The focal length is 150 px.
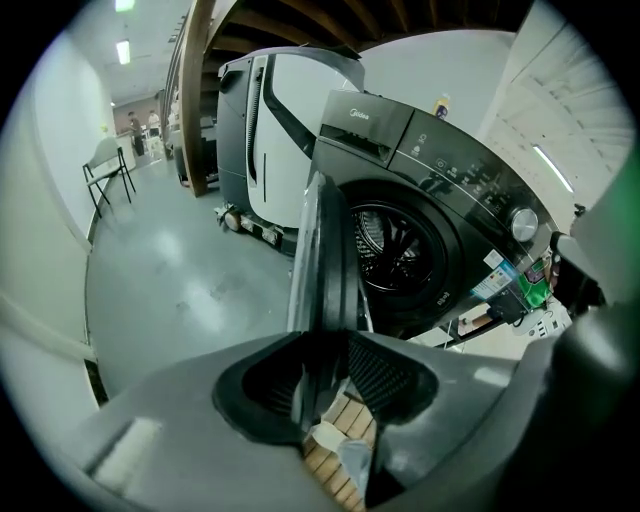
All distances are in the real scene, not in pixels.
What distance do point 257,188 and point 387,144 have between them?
60.6 centimetres

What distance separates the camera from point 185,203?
99.6 cm

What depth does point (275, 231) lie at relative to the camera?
0.828 metres

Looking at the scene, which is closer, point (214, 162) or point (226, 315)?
point (226, 315)

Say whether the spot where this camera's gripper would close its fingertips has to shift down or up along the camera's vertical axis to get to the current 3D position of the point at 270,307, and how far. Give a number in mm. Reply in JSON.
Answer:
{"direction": "down", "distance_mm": 192}

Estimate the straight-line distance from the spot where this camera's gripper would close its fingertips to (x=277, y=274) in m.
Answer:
0.749

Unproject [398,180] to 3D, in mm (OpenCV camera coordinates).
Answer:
(151, -152, 261)

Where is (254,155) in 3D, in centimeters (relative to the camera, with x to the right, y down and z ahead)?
(-29.2, -44.1, 54.7)

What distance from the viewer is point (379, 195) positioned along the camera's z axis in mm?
305

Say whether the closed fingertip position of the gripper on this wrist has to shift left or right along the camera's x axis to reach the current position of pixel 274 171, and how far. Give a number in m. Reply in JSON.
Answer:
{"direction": "left", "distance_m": 0.207}

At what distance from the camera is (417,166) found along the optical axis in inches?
8.89

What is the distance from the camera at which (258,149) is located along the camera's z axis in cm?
52.5

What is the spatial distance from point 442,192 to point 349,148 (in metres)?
0.210

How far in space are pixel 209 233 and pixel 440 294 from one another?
4.017 ft

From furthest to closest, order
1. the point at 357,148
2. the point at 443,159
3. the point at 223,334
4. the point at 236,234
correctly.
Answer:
the point at 236,234 > the point at 223,334 > the point at 357,148 > the point at 443,159

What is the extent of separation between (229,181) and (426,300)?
1.007 meters

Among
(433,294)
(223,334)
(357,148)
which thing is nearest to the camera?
(357,148)

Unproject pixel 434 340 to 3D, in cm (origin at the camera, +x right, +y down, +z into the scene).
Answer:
(64.5, 47.8, 68.3)

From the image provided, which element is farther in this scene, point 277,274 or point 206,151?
point 206,151

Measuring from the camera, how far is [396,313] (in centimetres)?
43.1

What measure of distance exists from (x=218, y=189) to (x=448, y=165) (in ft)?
5.301

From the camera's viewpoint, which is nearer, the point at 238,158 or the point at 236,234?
the point at 238,158

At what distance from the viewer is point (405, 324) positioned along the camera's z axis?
427mm

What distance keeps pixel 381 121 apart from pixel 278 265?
2.588ft

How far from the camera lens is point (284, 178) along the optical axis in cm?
57.3

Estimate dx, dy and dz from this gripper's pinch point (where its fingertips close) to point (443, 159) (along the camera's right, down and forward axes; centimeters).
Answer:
(20.3, -22.4, 8.3)

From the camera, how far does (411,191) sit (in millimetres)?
257
